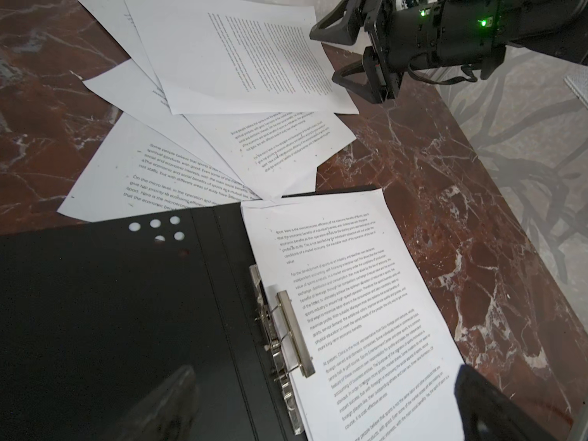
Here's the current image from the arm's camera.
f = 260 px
### Looking through the wrist camera, on which side of the gripper would you not find the folder: right or left?
right

### If the camera were rotated 180 degrees about its viewing axis, would the folder appear to the right of the gripper?
yes

